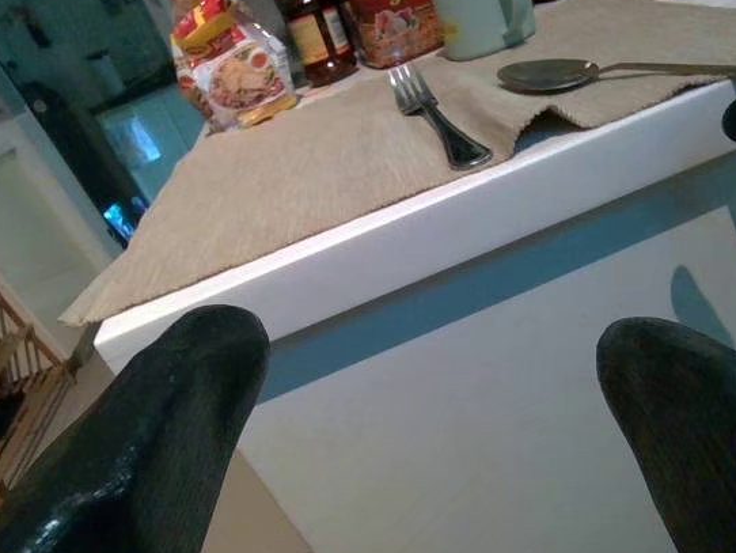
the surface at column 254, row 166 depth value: 17 in
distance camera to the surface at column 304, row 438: 13 in
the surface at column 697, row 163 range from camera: 10 in
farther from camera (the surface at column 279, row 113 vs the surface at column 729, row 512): The surface at column 279, row 113
